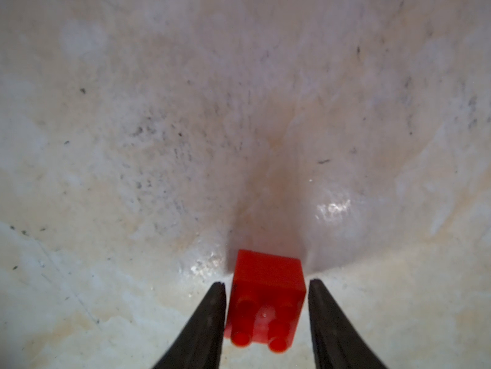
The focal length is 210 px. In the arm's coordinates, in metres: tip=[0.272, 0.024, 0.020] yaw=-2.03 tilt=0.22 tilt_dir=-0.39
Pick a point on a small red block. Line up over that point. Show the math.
Small red block: at (268, 275)
Going straight down, the gripper lands at: (265, 300)
Gap right in the image ≈ 0.001 m
Gap up in the image ≈ 0.014 m
Image right, in the arm's axes = (cos(yaw), sin(yaw)) = (cos(-2.03), sin(-2.03)) = (-0.443, -0.896)
Image up, in the arm's axes = (-sin(yaw), cos(yaw)) = (0.896, -0.443)
Move = gap right × image right + gap up × image up = 0.001 × (-0.443, -0.896) + 0.014 × (0.896, -0.443) = (0.012, -0.007) m
Goal = tip + move = (0.272, 0.024) + (0.012, -0.007) = (0.284, 0.017) m
Distance to move = √(0.012² + (-0.007)²) = 0.014 m
Lined up before the move (within 0.02 m)? 0.014 < 0.02, so yes
